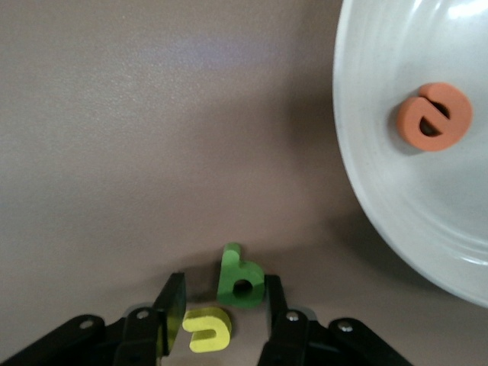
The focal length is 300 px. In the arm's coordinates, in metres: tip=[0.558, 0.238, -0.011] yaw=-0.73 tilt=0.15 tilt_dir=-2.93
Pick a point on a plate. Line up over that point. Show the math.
Plate: at (424, 200)
Where the gripper would land: (226, 291)
Error right in the picture: about 0.093 m
Error up in the picture: about 0.058 m
Picture right, in the arm's axes = (cos(yaw), sin(yaw)) = (cos(-0.73), sin(-0.73)) = (0.745, -0.667)
Picture up, in the arm's axes = (-sin(yaw), cos(yaw)) = (0.667, 0.745)
Move = error right * picture right + error up * picture up = 0.093 * (0.745, -0.667) + 0.058 * (0.667, 0.745) = (0.108, -0.019) m
New position = tip + move = (0.558, 0.238) + (0.108, -0.019) = (0.666, 0.219) m
Length of the move = sqrt(0.108^2 + (-0.019)^2) = 0.110 m
Lined up before the move (within 0.02 m)? 0.110 >= 0.02, so no
